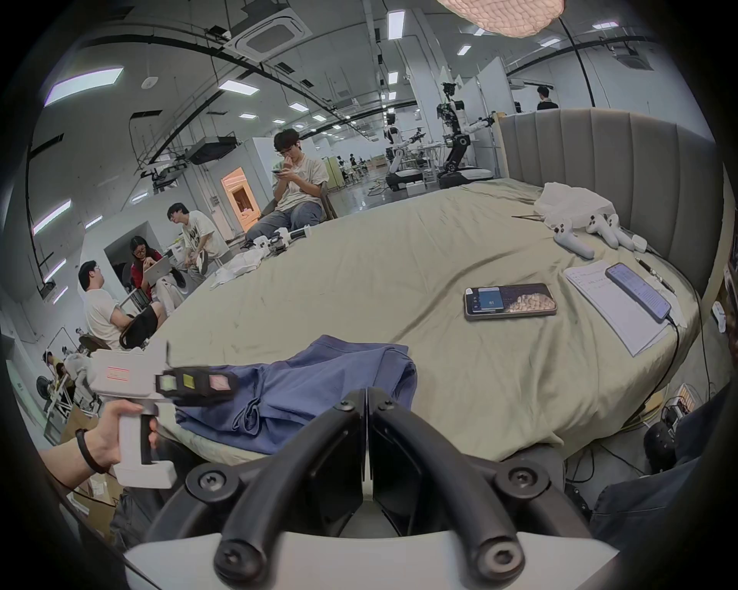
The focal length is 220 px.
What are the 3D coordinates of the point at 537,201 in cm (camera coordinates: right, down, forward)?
(55.7, -31.3, 54.1)

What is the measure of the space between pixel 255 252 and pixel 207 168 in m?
8.26

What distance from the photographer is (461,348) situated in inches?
11.02

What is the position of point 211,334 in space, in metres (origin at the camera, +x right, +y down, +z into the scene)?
(-0.471, 0.116, 0.536)

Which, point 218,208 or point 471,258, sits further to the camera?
point 218,208

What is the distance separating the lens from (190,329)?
62.3 cm

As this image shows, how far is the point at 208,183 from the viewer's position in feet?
19.07

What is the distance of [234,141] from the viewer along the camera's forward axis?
5.25m

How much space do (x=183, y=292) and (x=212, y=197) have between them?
604.8 cm

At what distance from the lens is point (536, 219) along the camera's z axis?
498 millimetres

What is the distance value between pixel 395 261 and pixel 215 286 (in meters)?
0.92

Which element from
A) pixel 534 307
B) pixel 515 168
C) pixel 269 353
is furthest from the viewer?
pixel 515 168

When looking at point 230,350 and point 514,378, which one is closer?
point 514,378

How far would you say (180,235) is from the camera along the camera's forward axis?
1866 mm

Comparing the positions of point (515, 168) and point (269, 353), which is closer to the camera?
point (269, 353)

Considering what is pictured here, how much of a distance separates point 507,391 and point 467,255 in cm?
32.9

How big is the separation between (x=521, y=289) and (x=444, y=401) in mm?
240

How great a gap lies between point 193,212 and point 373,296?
2586 millimetres

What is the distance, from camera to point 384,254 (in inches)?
22.88

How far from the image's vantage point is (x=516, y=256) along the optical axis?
1.307ft

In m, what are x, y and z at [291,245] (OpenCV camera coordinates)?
(-0.377, -0.244, 1.005)

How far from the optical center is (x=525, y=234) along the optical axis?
45.4 cm

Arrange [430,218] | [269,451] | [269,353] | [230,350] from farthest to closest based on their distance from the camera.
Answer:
[430,218]
[230,350]
[269,353]
[269,451]
